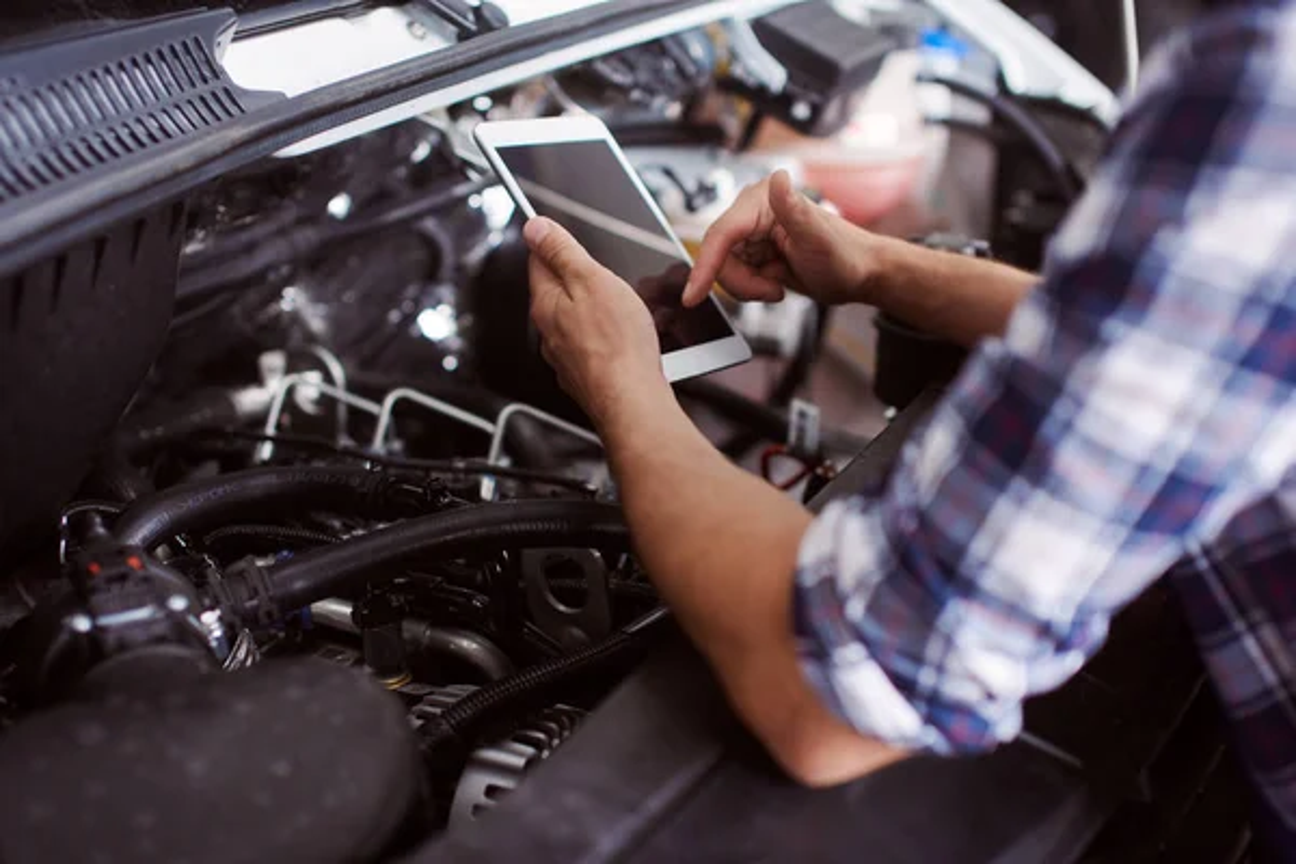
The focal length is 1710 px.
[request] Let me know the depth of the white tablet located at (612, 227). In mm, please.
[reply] 1186 millimetres, roughly.
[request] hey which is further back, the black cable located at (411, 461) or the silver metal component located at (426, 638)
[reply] Looks like the black cable.
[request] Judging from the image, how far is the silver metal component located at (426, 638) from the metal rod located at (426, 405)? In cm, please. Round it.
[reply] Roughly 41 centimetres.
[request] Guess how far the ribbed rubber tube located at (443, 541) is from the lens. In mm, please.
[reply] That's 1016 millimetres.
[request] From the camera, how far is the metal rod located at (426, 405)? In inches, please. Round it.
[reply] Depth: 58 inches.
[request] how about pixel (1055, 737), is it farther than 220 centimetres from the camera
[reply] nope
